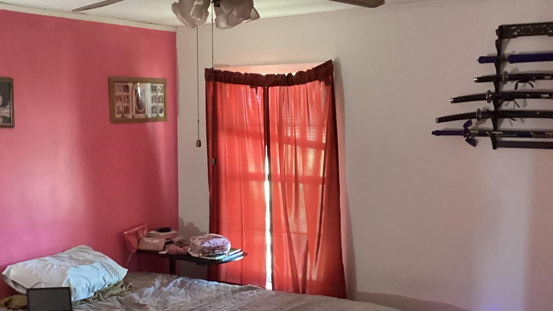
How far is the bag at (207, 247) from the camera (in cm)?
505.6
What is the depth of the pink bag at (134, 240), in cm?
524.4
